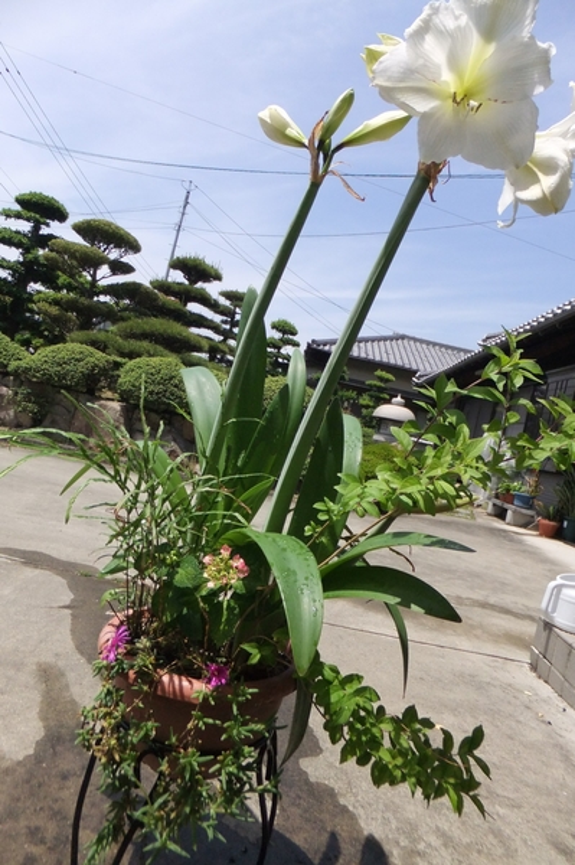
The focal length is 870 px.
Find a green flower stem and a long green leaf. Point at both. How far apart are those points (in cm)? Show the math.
Green flower stem: pixel (340, 358), depth: about 111.6 cm
Long green leaf: pixel (241, 394), depth: about 119.7 cm
Difference across the image: about 13.9 cm
Depth difference = 119.7 - 111.6 = 8.1 cm
Straight-line distance = sqrt(difference across the image^2 + depth difference^2) = sqrt(13.9^2 + 8.1^2) = 16.1 cm
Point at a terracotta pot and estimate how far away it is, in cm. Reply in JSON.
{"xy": [189, 697], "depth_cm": 109.9}
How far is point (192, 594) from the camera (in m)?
1.113
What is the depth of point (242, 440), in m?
1.202
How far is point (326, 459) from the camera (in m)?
1.194
